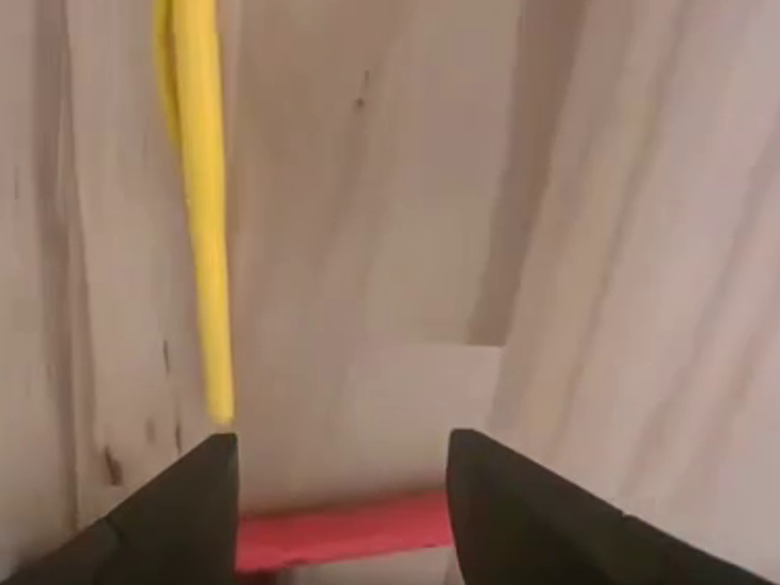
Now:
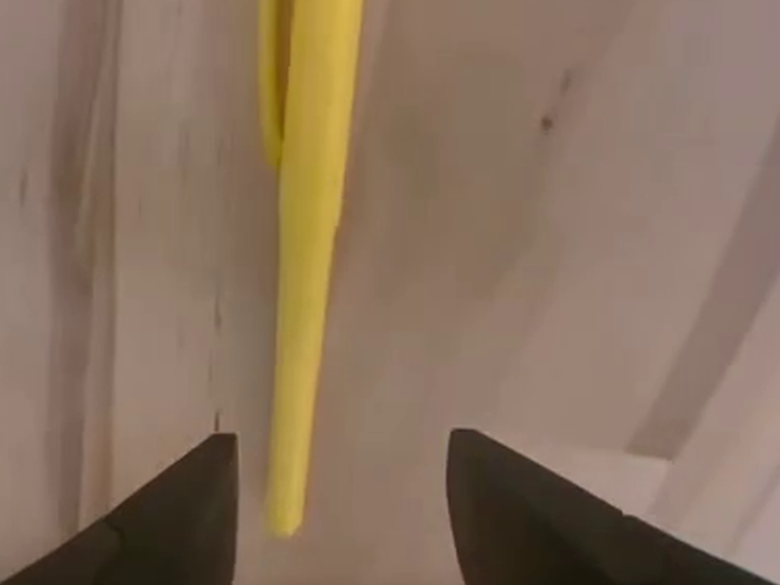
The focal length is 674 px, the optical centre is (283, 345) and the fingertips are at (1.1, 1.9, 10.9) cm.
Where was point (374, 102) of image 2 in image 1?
[242, 103]
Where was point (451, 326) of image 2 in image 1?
[319, 257]
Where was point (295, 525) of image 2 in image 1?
[229, 417]
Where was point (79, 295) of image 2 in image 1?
[59, 247]
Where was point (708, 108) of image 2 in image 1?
[466, 84]
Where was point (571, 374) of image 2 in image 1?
[413, 285]
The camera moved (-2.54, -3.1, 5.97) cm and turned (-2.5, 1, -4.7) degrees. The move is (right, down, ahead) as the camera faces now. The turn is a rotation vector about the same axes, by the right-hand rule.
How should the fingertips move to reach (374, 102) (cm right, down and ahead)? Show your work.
Match in image 1: (242, 103)
Lens distortion: small
Without the rotation = (242, 103) rotated by (2.5, -1, 4.7) degrees = (251, 66)
Disparity in x = 251 − 374 = -123 px
Pixels from centre = 251 − 283 = -32 px
Depth = (focal length × move right − pixels from centre × move ahead) / disparity = (674 × (-2.54) − (-32) × 5.97) / (-123) = (-1711.96 − (-191.04)) / (-123) = -1520.92 / (-123) = 12.4 cm
Right of the camera = (x − centre x) × depth / focal length = (374 − 283) × 12.4 / 674 = 1.7 cm
Down from the camera = (y − centre y) × depth / focal length = (102 − 345) × 12.4 / 674 = -4.5 cm
From the fingertips = (right, down, depth) − fingertips = (1.7, -4.5, 12.4) − (1.1, 1.9, 10.9) = (0.6, -6.4, 1.5) cm
Between the fingers? no
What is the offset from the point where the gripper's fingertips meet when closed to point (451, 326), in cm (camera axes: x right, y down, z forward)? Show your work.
Match in image 1: (319, 257)
Lens distortion: small
Without the rotation = (319, 257) rotated by (2.5, -1, 4.7) degrees = (316, 230)
Disparity in x = 316 − 451 = -135 px
Pixels from centre = 316 − 283 = 33 px
Depth = (focal length × move right − pixels from centre × move ahead) / disparity = (674 × (-2.54) − 33 × 5.97) / (-135) = (-1711.96 − 197.01) / (-135) = -1908.97 / (-135) = 14.1 cm
Right of the camera = (x − centre x) × depth / focal length = (451 − 283) × 14.1 / 674 = 3.5 cm
Down from the camera = (y − centre y) × depth / focal length = (326 − 345) × 14.1 / 674 = -0.4 cm
From the fingertips = (right, down, depth) − fingertips = (3.5, -0.4, 14.1) − (1.1, 1.9, 10.9) = (2.4, -2.3, 3.2) cm
Between the fingers? no
